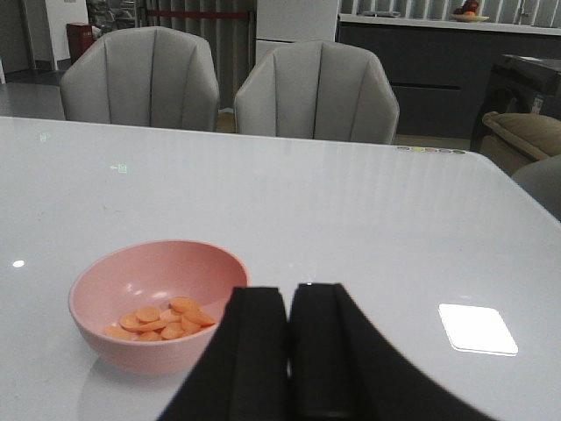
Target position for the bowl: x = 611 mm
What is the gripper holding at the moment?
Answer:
Nothing visible
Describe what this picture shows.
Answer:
A dark gripper reaches over a white table that has a pink bowl of orange slices and a small white square on it, with grey chairs behind.
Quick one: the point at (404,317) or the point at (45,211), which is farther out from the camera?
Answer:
The point at (45,211).
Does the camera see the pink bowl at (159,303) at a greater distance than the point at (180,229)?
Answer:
No.
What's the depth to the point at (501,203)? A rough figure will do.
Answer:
0.67 m.
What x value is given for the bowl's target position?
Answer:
The bowl's target x position is 611 mm.
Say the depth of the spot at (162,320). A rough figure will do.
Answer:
0.37 m.
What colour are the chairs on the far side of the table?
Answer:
Grey
